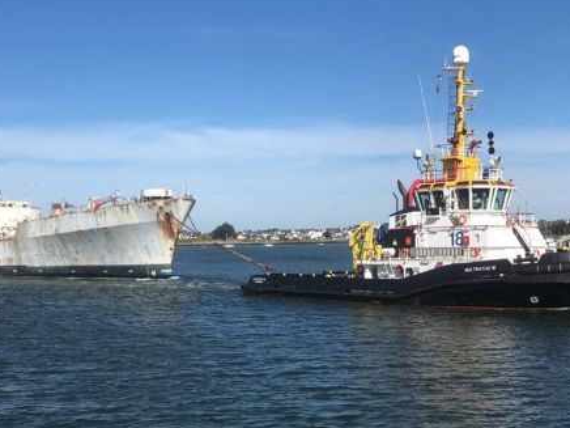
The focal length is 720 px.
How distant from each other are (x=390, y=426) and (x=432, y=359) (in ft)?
27.1

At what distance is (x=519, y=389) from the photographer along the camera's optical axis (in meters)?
20.4

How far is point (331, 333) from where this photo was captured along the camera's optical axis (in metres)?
31.1

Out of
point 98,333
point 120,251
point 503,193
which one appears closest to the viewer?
point 98,333

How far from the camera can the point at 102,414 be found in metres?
17.9

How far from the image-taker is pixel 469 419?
1748 cm

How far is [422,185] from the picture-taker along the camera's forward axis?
133 feet

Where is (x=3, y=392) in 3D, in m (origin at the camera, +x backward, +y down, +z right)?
(-20.29, 5.13, -8.12)

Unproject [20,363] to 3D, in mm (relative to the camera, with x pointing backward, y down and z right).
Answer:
(-24501, 5179, -9197)

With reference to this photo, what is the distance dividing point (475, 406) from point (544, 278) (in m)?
17.6

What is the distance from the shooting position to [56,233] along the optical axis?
211 ft

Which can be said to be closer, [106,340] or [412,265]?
[106,340]

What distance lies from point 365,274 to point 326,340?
14.3 m

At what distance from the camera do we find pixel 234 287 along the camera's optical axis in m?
58.4

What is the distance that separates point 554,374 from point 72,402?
14.4 meters

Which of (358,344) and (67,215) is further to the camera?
(67,215)

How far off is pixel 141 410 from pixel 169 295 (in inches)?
1242

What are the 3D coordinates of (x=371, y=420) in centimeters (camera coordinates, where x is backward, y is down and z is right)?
(-1733, 502, 211)

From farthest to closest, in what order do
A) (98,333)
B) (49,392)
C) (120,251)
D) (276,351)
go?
1. (120,251)
2. (98,333)
3. (276,351)
4. (49,392)

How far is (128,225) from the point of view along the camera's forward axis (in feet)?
192

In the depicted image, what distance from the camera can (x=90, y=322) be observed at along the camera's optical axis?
35.3 meters

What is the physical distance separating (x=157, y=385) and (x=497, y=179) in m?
24.1

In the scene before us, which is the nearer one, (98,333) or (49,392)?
(49,392)
